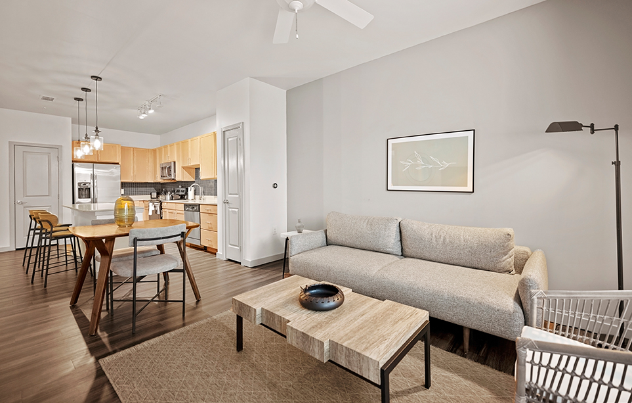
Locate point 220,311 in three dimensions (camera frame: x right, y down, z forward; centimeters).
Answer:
(-89, 102, 267)

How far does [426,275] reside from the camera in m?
2.33

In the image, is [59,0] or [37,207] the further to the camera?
[37,207]

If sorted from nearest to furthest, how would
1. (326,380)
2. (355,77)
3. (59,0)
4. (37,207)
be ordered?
(326,380) → (59,0) → (355,77) → (37,207)

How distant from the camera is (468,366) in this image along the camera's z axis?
185 cm

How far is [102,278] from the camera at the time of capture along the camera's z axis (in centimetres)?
235

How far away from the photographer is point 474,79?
2.80 metres

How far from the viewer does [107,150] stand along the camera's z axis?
671 centimetres

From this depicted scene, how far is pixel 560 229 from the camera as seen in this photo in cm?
239

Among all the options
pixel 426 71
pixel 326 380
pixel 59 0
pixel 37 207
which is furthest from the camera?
pixel 37 207

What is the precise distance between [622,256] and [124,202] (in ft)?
13.4

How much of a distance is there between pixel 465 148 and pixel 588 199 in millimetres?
1018

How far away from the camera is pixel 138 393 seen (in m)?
1.60

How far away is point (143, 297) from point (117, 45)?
2.70 metres

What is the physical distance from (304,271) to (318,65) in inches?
101

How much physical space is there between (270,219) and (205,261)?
1222mm

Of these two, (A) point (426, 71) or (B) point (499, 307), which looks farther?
(A) point (426, 71)

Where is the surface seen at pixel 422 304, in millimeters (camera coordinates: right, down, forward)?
(806, 771, 2170)

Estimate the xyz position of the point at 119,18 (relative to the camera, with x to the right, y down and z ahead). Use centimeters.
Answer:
(-180, -167, 264)

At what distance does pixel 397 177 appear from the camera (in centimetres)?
336

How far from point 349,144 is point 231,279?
2.28 metres

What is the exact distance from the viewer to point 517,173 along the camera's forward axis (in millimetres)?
2584

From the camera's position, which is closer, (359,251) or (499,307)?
(499,307)
